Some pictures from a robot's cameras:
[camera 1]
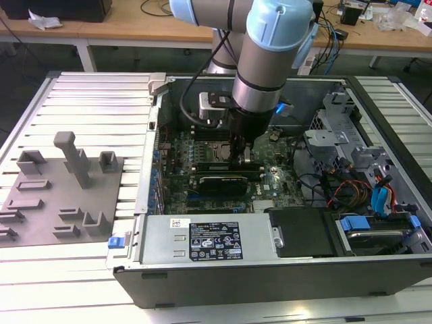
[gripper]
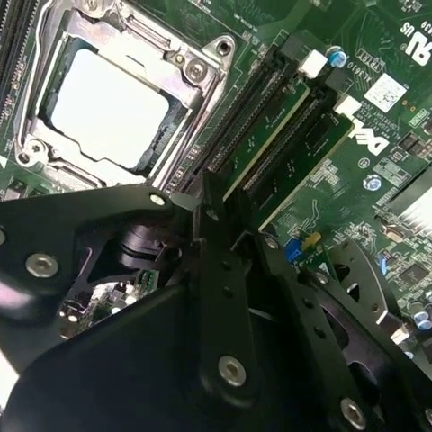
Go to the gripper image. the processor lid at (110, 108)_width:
4 cm.
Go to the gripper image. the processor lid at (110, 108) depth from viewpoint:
15 cm.
